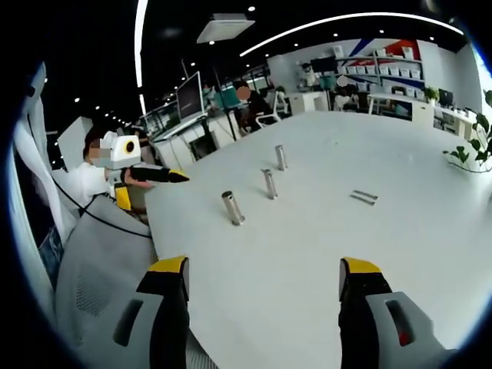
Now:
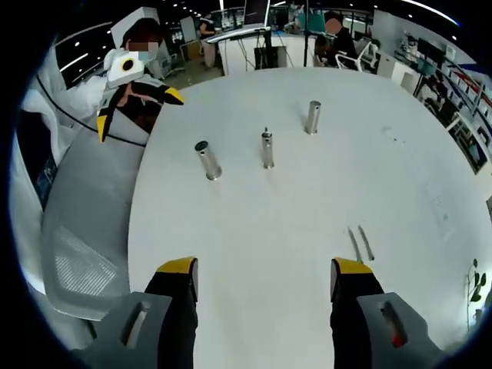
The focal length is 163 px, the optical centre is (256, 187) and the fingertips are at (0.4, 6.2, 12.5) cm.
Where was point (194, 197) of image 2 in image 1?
[233, 241]
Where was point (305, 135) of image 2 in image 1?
[282, 172]
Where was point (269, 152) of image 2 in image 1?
[272, 184]
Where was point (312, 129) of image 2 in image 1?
[284, 166]
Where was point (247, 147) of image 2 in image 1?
[249, 191]
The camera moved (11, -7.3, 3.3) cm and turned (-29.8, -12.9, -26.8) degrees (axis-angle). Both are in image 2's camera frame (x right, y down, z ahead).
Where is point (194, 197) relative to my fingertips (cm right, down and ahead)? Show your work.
In image 1: (233, 241)
Lens distortion: small
Corrected for the turn = (233, 241) rotated by (29.8, 12.9, 26.8) degrees = (268, 149)
Disparity in x = 268 - 194 = 74 px
Pixels from centre = 268 - 256 = 12 px
Depth = (focal length * move right - pixels from centre * move ahead) / disparity = (163 * 11 - 12 * 3.3) / 74 = (1793 - 39.6) / 74 = 1753.4 / 74 = 23.7 cm
Right of the camera ≈ -9.4 cm
Down from the camera ≈ 1.6 cm
From the fingertips = (right, down, depth) - fingertips = (-9.4, 1.6, 23.7) - (0.4, 6.2, 12.5) = (-9.8, -4.6, 11.2) cm
Would the fingertips close on that exact spot? no
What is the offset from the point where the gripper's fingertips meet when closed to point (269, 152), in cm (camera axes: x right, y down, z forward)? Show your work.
In image 1: (272, 184)
Lens distortion: small
Corrected for the turn = (272, 184) rotated by (29.8, 12.9, 26.8) degrees = (337, 110)
Disparity in x = 337 - 269 = 68 px
Pixels from centre = 337 - 256 = 81 px
Depth = (focal length * move right - pixels from centre * move ahead) / disparity = (163 * 11 - 81 * 3.3) / 68 = (1793 - 267.3) / 68 = 1525.7 / 68 = 22.4 cm
Right of the camera = (x - centre x) * depth / focal length = (269 - 256) * 22.4 / 163 = 1.8 cm
Down from the camera = (y - centre y) * depth / focal length = (152 - 187) * 22.4 / 163 = -4.8 cm
From the fingertips = (right, down, depth) - fingertips = (1.8, -4.8, 22.4) - (0.4, 6.2, 12.5) = (1.4, -11.0, 9.9) cm
Would the fingertips close on that exact spot? no
